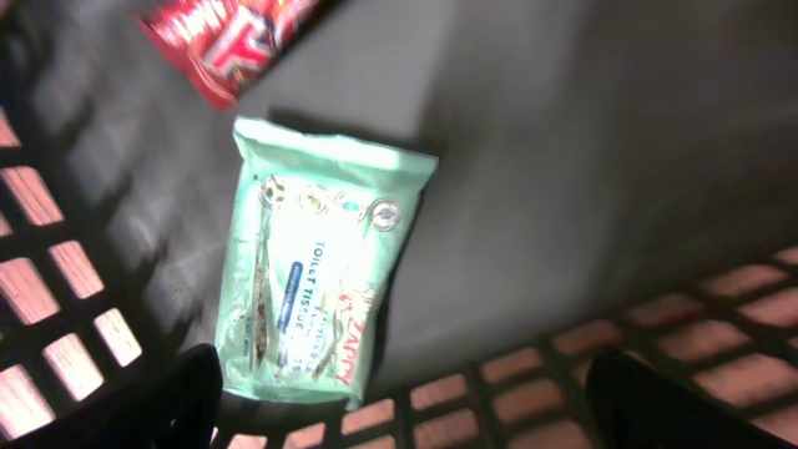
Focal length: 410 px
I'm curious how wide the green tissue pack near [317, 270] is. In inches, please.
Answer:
2.9
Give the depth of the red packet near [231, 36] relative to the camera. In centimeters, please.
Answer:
16.0
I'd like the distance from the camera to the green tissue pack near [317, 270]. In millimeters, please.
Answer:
178
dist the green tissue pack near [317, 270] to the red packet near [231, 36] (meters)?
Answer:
0.101
